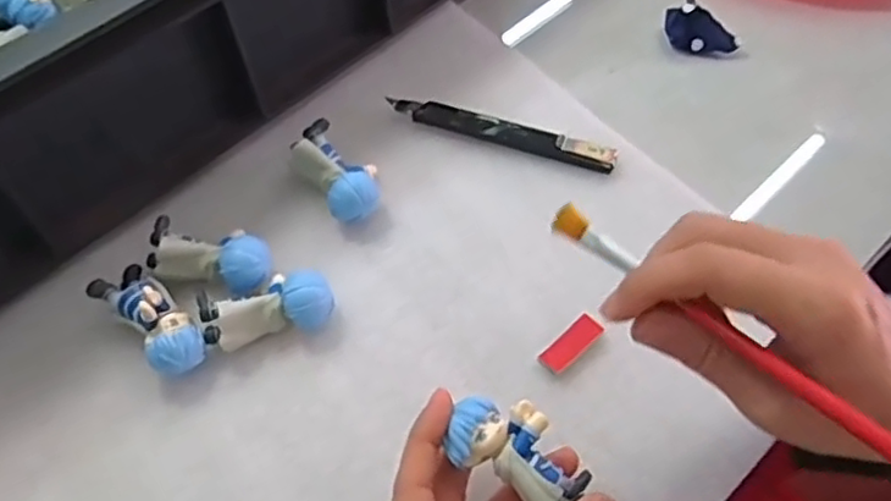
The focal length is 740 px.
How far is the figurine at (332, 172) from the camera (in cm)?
41.4
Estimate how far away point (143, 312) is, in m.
0.35
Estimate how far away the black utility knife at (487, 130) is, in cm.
43.7
